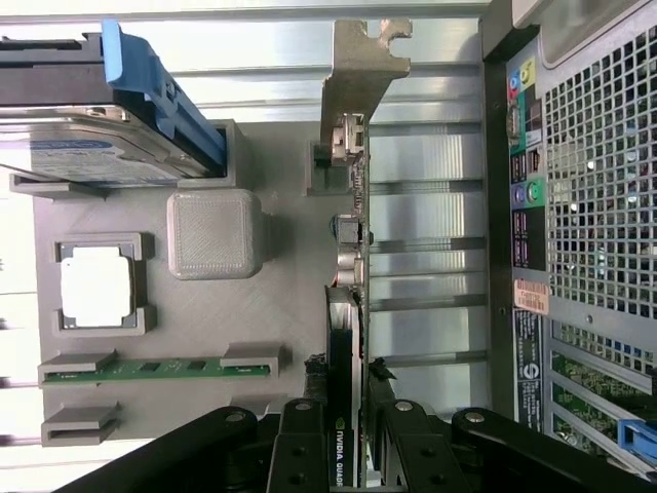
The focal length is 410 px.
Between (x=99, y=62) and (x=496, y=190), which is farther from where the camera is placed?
(x=496, y=190)

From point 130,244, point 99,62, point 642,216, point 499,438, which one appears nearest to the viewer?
point 499,438

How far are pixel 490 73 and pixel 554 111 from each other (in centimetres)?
6.4

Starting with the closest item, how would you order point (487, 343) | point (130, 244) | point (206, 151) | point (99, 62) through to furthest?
point (99, 62), point (206, 151), point (130, 244), point (487, 343)

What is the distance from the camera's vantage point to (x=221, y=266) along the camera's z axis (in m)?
0.127

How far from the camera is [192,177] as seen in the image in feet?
0.745

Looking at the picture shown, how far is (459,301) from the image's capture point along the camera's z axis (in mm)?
277

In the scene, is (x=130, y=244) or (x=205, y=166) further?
(x=130, y=244)

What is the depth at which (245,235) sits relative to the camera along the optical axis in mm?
127

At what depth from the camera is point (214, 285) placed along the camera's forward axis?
26.7 cm

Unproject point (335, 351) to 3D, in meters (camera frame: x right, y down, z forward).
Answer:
(0.003, 0.035, 0.139)

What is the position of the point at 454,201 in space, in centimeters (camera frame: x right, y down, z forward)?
(8.6, -3.4, 27.5)

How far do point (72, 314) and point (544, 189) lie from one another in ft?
0.949

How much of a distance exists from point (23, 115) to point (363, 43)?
103mm

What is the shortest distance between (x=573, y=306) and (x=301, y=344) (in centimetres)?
16.1

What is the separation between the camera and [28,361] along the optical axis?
27.1 centimetres

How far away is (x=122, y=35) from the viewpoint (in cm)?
10.7

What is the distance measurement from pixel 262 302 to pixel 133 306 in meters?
0.080

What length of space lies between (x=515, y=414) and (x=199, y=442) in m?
0.242

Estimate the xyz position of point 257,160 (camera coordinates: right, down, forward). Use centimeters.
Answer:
(-4.6, -5.9, 26.5)

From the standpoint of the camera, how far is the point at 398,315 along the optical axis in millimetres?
277

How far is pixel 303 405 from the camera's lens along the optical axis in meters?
0.107

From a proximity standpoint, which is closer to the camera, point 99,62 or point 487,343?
point 99,62
